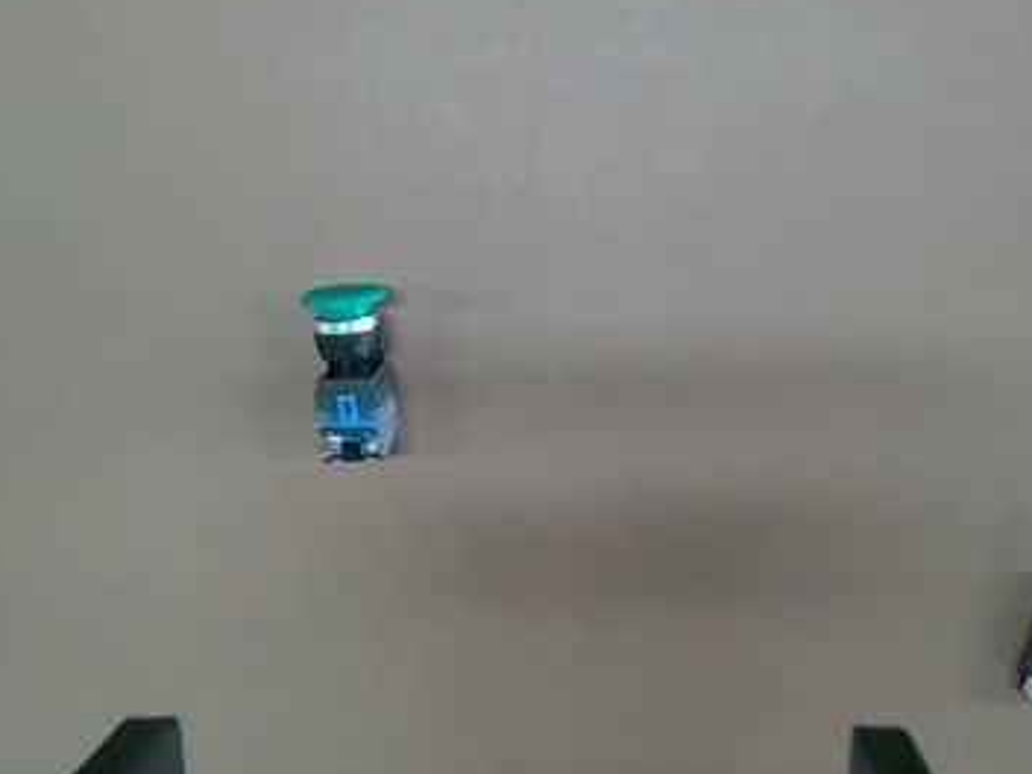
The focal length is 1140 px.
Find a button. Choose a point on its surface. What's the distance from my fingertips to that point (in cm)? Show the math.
Where the fingertips would meet: at (527, 754), depth ~ 16.4 cm
Button: at (353, 376), depth ~ 51.3 cm
Forward = object depth - fingertip depth = 51.3 - 16.4 = 34.9 cm
Right of the fingertips ~ -10.2 cm
Down from the fingertips ~ -4.4 cm
Distance = sqrt(forward**2 + right**2 + down**2) = sqrt(34.9**2 + (-10.2)**2 + (-4.4)**2) = 36.6 cm
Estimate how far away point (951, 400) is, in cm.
54.2
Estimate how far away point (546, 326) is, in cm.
54.1
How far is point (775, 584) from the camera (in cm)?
55.7
